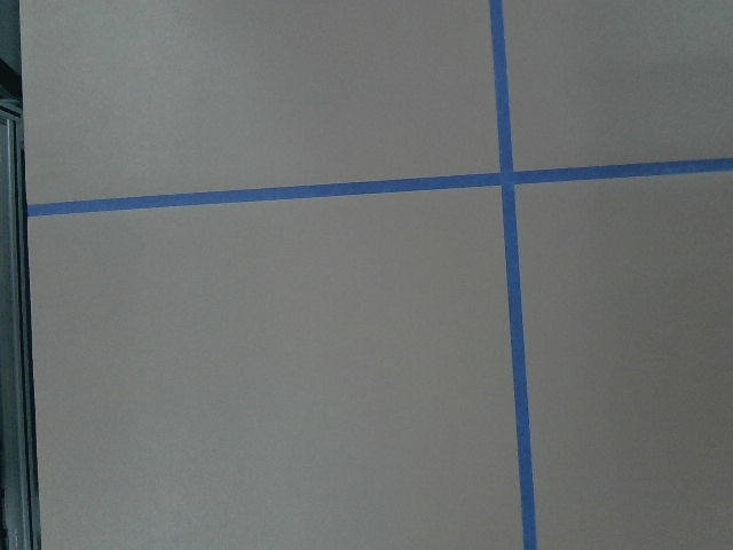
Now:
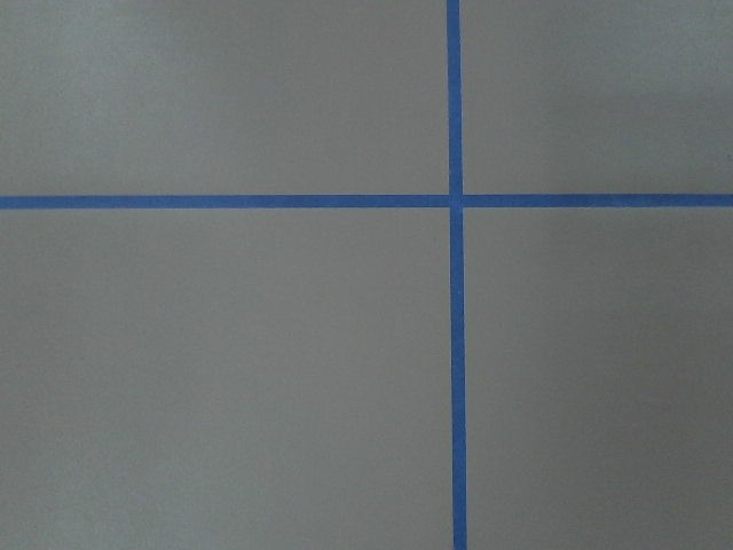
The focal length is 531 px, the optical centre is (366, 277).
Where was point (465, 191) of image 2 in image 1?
[516, 168]
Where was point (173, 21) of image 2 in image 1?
[230, 25]
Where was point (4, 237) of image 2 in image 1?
[92, 237]
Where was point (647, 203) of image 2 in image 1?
[698, 169]
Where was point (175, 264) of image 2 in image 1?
[247, 253]
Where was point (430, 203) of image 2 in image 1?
[481, 182]
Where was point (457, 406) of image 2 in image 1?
[517, 373]
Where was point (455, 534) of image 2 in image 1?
[520, 493]
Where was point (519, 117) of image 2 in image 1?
[566, 92]
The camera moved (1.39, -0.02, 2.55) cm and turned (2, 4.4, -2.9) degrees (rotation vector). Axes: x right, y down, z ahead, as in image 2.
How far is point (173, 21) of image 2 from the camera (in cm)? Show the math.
Match in image 1: (230, 25)
Lens distortion: small
Corrected for the turn = (230, 25) rotated by (-2, -4.4, 2.9) degrees = (201, 35)
Parallax in x = 201 - 173 = 28 px
Pixels from centre = 201 - 366 = -165 px
Depth = (focal length * move right - pixels from centre * move ahead) / parallax = (531 * 1.39 - (-165) * 2.55) / 28 = (738.09 - (-420.75)) / 28 = 1158.84 / 28 = 41.4 cm
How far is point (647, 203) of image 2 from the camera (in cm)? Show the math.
Match in image 1: (698, 169)
Lens distortion: small
Corrected for the turn = (698, 169) rotated by (-2, -4.4, 2.9) degrees = (646, 207)
Parallax in y = 207 - 203 = 4 px, too small to triangulate
Depth ≈ 39.3 cm
